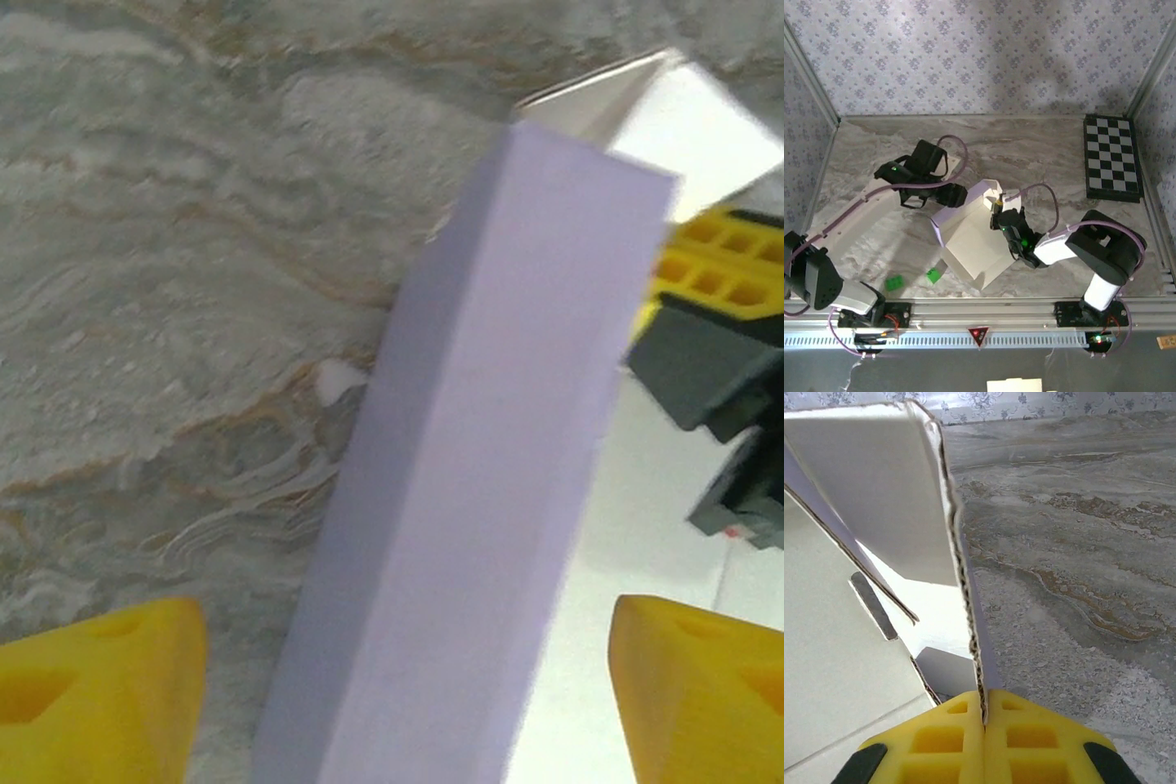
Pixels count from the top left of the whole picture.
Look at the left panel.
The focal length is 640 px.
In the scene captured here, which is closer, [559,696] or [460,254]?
[460,254]

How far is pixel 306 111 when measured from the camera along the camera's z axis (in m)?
0.275

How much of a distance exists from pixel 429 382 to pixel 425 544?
0.033 metres

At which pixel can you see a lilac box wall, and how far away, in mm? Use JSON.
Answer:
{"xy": [485, 458], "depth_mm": 129}

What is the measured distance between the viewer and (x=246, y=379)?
26.1 cm

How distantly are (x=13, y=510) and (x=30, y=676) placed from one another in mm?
199

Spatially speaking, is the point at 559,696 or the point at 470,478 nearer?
the point at 470,478

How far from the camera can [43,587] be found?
241 millimetres

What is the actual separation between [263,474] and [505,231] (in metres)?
0.161

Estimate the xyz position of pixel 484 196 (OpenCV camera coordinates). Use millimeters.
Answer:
(21, -43, 142)

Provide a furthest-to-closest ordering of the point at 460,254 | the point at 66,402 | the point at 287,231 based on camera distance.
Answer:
the point at 287,231 > the point at 66,402 > the point at 460,254

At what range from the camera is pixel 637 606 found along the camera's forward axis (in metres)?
0.084

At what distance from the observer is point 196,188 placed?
26.4cm

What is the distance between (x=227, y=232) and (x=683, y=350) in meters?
0.180

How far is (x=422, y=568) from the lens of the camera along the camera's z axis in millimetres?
125

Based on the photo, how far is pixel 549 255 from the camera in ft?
0.441

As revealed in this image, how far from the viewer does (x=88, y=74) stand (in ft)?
0.852

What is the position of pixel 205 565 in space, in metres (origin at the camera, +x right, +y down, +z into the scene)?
(-0.074, 0.068, 0.252)
